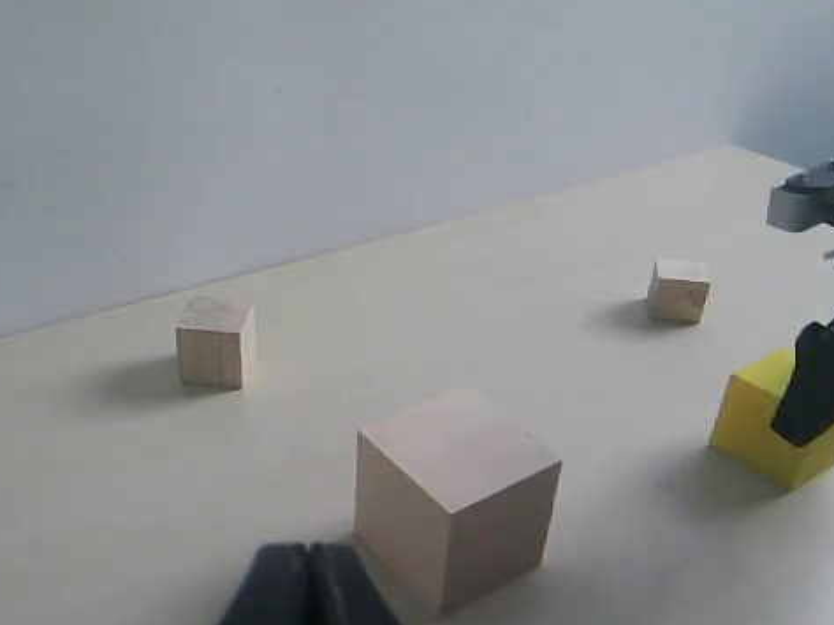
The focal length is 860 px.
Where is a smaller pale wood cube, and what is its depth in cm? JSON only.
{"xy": [213, 328], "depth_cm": 63.3}
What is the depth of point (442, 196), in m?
0.89
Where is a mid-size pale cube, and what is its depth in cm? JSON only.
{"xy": [456, 486], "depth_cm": 44.6}
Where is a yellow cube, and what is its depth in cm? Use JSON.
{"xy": [745, 435], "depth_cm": 57.5}
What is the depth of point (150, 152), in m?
0.71
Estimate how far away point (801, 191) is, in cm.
48.2
